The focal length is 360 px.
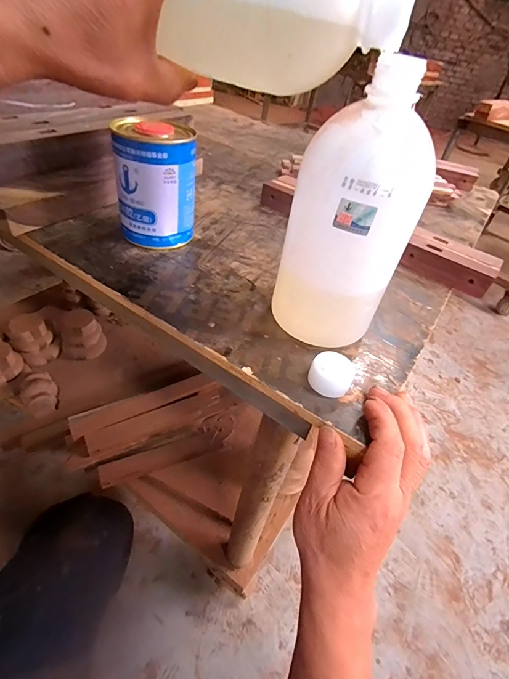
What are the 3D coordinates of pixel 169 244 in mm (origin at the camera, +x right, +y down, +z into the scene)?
(-97, -108, 404)

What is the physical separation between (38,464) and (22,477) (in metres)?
0.043

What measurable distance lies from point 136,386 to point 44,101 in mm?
617

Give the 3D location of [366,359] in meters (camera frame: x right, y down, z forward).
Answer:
(0.100, 0.018, 0.318)

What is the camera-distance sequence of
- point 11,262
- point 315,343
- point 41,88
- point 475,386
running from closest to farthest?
point 315,343 < point 41,88 < point 475,386 < point 11,262

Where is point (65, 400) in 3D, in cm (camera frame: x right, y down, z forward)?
(-43.4, 14.1, 82.0)

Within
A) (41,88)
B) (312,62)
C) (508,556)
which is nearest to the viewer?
(312,62)

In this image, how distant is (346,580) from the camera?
240 mm

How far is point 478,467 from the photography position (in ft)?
3.530

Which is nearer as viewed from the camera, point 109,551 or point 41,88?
point 41,88

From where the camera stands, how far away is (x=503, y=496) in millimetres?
1019

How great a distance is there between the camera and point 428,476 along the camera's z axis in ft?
3.434

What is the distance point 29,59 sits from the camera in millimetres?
189

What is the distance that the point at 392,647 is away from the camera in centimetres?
74.6

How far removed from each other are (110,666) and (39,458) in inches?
19.60

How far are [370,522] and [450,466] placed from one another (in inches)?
40.27

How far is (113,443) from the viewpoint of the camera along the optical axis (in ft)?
2.252

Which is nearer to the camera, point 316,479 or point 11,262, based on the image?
point 316,479

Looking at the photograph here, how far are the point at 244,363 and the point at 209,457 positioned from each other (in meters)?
0.535

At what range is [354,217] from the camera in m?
0.235

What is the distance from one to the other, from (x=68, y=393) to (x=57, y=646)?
1.629ft

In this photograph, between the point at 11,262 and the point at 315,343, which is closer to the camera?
the point at 315,343

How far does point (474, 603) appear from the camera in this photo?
82.2 cm
